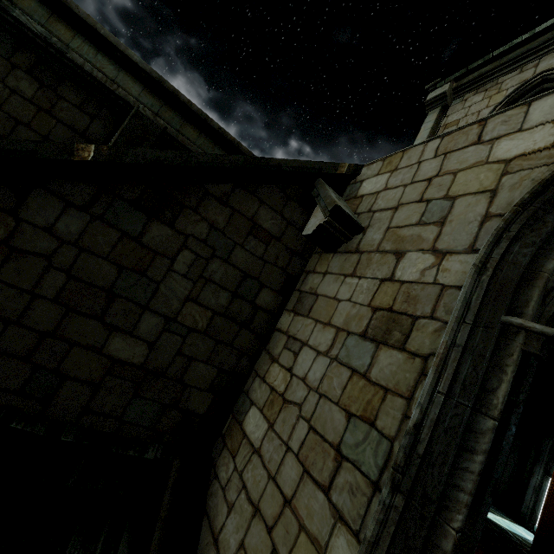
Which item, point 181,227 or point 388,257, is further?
point 181,227

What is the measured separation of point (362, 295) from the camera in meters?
3.31

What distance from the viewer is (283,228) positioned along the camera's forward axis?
14.6ft

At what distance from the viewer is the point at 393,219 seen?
3.56 m

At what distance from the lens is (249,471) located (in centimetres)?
332

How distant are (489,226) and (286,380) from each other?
2.80m

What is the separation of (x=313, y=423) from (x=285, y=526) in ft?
3.00

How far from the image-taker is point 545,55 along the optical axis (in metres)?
5.85

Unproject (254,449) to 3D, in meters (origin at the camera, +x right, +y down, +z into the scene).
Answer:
(-0.29, 2.16, 3.47)

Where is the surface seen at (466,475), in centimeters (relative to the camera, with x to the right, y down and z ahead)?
(130, 137, 191)

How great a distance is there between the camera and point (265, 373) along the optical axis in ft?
13.4

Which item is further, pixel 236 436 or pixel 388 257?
pixel 236 436

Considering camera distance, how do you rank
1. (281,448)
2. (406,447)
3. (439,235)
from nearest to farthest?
(406,447) < (439,235) < (281,448)

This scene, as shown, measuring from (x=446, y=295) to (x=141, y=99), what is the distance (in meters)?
6.28

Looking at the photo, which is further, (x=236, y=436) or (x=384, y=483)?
(x=236, y=436)

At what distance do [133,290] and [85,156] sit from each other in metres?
1.60

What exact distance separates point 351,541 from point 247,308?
111 inches

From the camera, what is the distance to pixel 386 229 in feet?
11.7

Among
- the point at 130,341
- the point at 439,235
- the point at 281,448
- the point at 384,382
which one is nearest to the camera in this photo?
the point at 384,382

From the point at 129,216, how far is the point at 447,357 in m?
3.69

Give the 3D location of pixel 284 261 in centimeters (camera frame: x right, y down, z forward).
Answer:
(12, -25, 448)

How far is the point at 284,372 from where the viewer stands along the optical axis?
3.74 metres

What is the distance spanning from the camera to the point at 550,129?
250 centimetres
